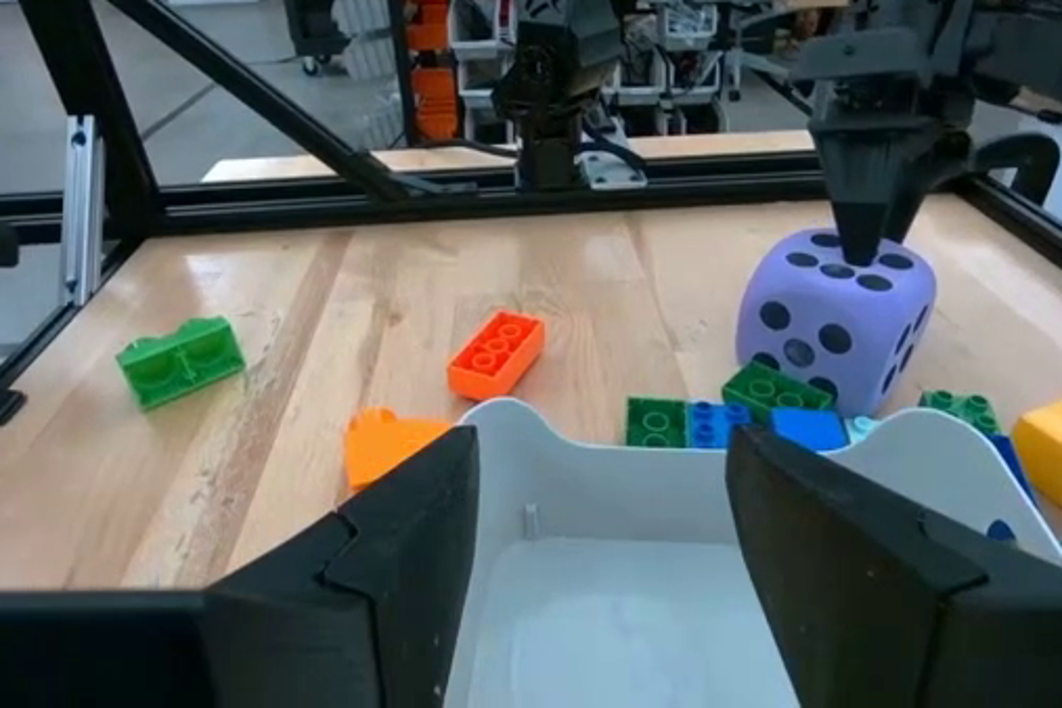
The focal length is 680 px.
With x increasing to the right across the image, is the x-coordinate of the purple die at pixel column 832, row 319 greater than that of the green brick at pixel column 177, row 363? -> Yes.
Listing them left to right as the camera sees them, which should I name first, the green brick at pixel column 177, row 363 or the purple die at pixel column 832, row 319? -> The green brick.
